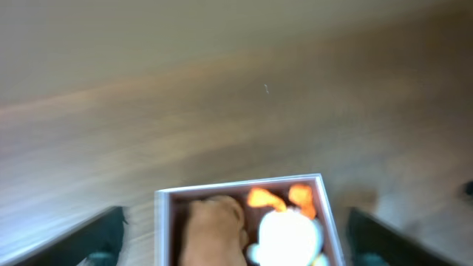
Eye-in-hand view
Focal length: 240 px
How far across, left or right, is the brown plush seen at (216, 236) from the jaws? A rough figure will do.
Looks like 2 centimeters left.
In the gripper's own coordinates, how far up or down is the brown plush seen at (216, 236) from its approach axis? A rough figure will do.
Shift 15 centimeters down.
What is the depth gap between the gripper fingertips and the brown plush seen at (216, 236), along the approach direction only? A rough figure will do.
Around 12 centimeters to go.
